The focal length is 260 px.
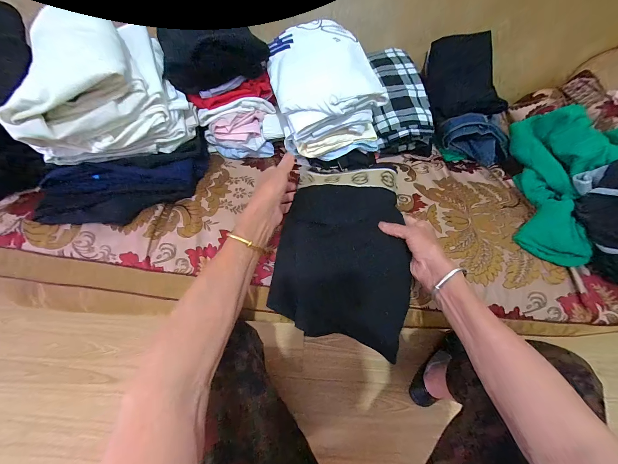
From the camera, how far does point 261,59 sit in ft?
1.706

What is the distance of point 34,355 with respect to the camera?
781mm

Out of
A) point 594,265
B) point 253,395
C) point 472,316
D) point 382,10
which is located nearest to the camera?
point 472,316

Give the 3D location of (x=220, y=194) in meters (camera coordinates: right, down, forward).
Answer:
(-0.164, -0.069, 0.492)

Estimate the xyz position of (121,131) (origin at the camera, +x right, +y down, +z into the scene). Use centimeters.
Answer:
(-29.4, -15.8, 41.4)

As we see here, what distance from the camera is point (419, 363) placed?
75.7 centimetres

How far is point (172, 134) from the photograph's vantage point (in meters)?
0.457

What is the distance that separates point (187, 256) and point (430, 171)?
506 mm

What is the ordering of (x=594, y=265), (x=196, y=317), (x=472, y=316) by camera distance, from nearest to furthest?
(x=196, y=317)
(x=472, y=316)
(x=594, y=265)

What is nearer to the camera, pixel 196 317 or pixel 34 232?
pixel 196 317

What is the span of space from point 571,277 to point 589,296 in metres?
0.037

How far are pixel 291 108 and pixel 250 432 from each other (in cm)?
49.6

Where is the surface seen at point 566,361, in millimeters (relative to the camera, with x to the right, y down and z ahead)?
(334, 168, 342)

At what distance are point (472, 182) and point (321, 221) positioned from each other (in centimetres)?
34.1

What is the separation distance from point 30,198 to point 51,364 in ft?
2.018

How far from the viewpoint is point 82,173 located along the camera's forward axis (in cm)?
43.0

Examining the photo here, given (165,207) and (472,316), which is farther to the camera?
(165,207)

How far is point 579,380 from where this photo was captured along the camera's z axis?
0.329 m

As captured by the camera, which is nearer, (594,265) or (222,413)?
(222,413)

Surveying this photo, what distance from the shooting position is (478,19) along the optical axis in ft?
2.264

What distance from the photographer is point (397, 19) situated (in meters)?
0.698

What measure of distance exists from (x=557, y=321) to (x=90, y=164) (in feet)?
2.647

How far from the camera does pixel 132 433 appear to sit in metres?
0.178
